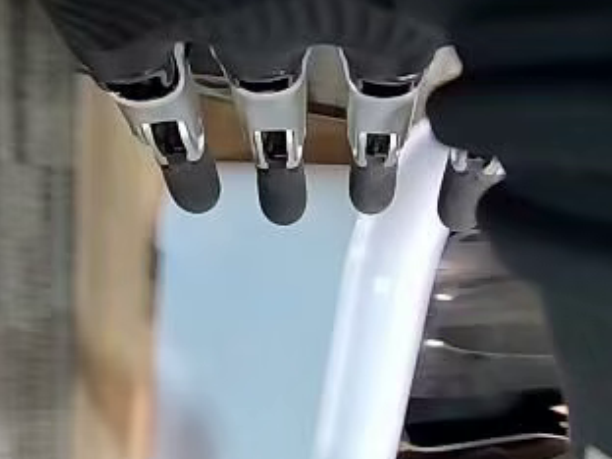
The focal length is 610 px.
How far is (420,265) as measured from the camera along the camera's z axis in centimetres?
18.5

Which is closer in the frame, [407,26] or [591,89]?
[591,89]

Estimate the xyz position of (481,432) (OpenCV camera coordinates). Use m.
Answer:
(0.101, 0.116, 0.335)

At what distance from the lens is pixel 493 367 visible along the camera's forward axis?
35.8 cm

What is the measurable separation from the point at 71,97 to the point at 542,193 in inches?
23.83

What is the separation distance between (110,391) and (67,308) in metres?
0.135

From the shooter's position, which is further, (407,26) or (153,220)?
(153,220)

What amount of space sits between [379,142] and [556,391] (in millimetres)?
301

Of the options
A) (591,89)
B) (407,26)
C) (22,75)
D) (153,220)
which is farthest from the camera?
(22,75)

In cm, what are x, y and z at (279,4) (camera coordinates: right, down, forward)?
(-0.3, -2.6, 8.0)

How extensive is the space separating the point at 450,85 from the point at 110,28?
1.88 inches

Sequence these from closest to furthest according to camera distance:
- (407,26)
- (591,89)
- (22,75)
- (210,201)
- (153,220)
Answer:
(591,89)
(407,26)
(210,201)
(153,220)
(22,75)

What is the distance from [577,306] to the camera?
0.197ft

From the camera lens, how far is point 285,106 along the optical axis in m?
0.153

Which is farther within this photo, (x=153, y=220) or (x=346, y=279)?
(x=153, y=220)

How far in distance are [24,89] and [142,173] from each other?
7.59 inches

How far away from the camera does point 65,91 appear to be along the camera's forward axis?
60.2 centimetres

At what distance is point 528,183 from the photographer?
0.063 m

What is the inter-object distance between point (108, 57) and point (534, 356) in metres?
0.341

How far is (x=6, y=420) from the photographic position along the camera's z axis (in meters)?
0.614

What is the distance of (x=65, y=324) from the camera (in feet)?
2.068

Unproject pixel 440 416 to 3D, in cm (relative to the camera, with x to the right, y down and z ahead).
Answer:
(7.7, 10.7, 33.8)

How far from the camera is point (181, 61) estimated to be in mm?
122
